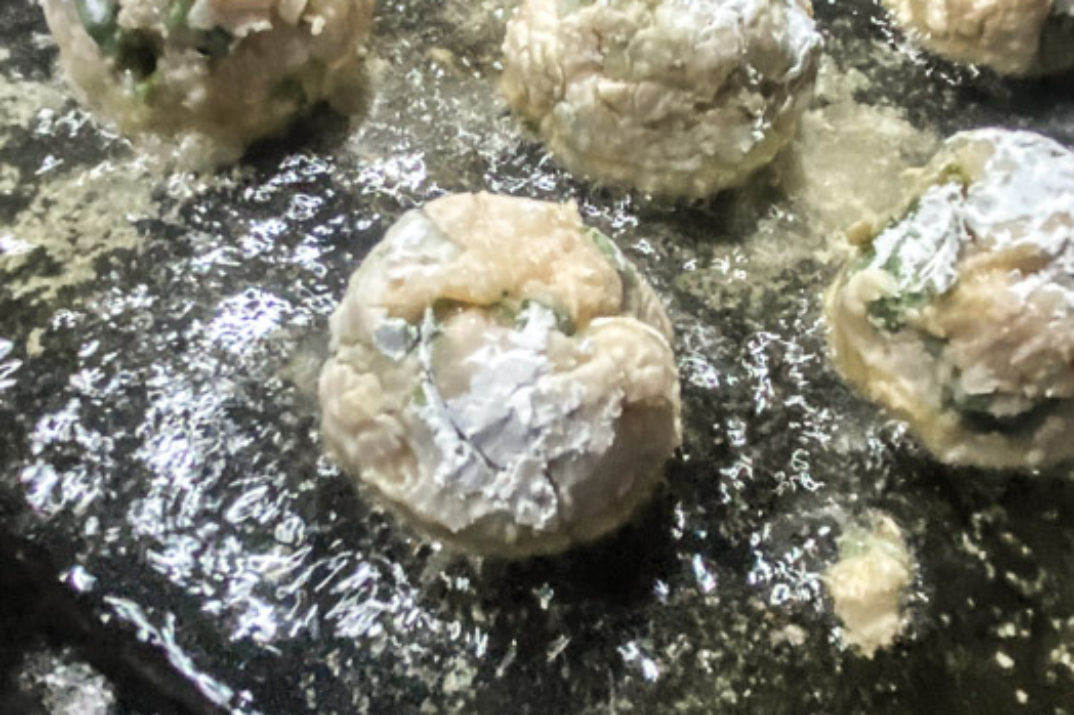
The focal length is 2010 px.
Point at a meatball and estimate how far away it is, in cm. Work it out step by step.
Location: (501, 377)
Edges: (386, 234), (620, 521)
Size in the image = sqrt((620 - 386)^2 + (521 - 234)^2) = 370 px
True size: about 4.1 cm
Depth = focal length * true size / size in the image = 2010 * 4.1 / 370 = 22.3 cm
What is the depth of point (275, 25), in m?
0.26
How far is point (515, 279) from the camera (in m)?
0.23
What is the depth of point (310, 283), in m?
0.25
